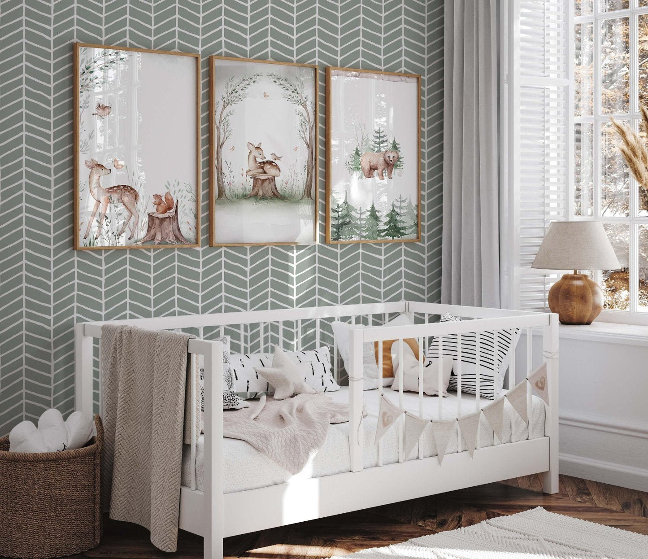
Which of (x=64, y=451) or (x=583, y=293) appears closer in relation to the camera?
(x=64, y=451)

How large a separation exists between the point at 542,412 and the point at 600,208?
44.7 inches

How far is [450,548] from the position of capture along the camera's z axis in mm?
2568

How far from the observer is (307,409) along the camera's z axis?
2.84 m

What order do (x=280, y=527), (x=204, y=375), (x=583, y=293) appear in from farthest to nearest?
(x=583, y=293), (x=280, y=527), (x=204, y=375)

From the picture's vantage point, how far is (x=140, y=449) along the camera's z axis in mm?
2596

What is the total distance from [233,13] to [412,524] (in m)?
2.15

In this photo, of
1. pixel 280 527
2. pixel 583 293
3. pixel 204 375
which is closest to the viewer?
pixel 204 375

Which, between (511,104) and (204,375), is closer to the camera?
(204,375)

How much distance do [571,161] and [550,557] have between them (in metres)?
2.03

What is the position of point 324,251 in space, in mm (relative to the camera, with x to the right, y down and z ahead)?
(0, -129, 3723)

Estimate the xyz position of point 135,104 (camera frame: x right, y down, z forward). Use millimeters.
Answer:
(-731, -677, 3178)

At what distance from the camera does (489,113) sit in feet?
12.3

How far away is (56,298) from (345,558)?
1429mm

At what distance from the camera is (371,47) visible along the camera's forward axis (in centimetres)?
382

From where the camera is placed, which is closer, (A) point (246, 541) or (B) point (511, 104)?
(A) point (246, 541)

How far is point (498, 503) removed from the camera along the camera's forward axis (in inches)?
122

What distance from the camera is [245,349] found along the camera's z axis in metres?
3.47

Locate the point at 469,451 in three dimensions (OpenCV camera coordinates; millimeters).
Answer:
(522, 615, 2939)

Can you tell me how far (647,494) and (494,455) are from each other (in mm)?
706

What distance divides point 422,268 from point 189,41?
1549 millimetres

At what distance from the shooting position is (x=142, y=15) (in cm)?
321

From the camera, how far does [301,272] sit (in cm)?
366
